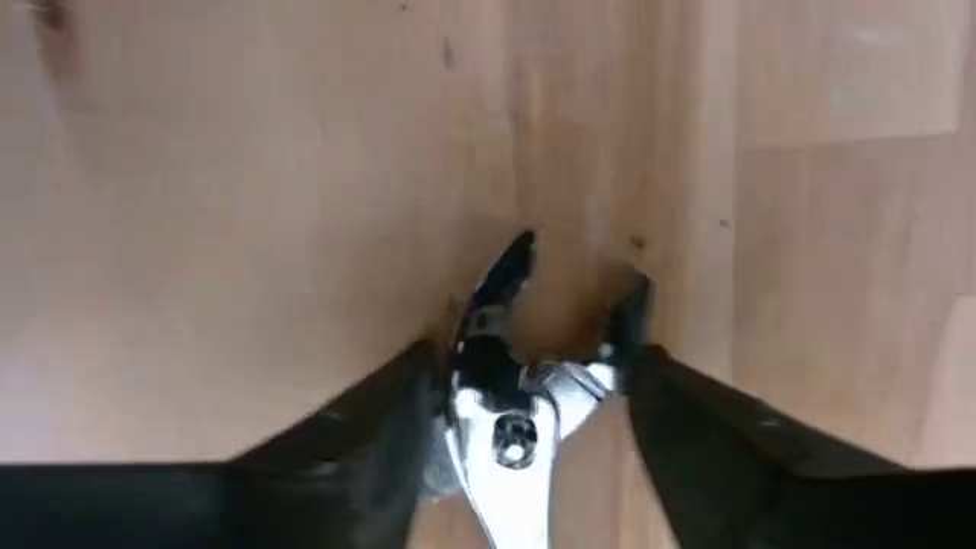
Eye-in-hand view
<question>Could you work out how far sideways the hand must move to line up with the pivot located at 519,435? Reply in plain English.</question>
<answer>Probably 0.5 cm left.</answer>
